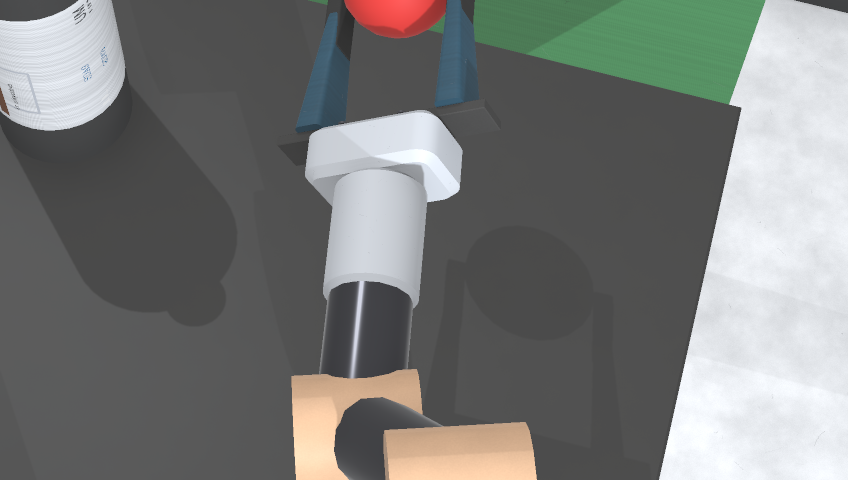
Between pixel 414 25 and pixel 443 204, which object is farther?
pixel 443 204

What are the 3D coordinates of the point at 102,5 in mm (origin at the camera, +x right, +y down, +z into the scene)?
(-191, -139, 992)

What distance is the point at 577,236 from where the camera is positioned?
1074mm

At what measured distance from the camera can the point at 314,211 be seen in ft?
3.531

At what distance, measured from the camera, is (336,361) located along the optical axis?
799 millimetres

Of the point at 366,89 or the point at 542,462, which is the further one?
the point at 366,89

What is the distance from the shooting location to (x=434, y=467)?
683 millimetres

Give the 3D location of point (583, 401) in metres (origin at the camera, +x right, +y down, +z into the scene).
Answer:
(0.097, 0.099, 1.019)

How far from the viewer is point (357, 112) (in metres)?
1.114

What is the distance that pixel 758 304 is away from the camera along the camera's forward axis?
1741 mm

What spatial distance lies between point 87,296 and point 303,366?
0.471 feet

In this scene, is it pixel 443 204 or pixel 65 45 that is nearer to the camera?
pixel 65 45

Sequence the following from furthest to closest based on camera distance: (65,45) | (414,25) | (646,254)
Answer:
(646,254), (65,45), (414,25)

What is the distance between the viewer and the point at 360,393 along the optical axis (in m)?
0.781

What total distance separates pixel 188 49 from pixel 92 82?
11.9 centimetres

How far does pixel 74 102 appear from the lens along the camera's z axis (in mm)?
1032

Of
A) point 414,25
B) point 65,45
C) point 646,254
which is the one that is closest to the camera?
point 414,25

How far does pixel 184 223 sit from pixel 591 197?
0.866ft

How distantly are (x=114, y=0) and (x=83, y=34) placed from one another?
17.1 cm

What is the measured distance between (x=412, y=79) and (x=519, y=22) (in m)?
0.344

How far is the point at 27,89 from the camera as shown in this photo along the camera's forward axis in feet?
3.321

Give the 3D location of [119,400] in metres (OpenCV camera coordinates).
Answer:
(-0.184, 0.097, 1.008)

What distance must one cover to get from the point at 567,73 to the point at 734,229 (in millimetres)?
697
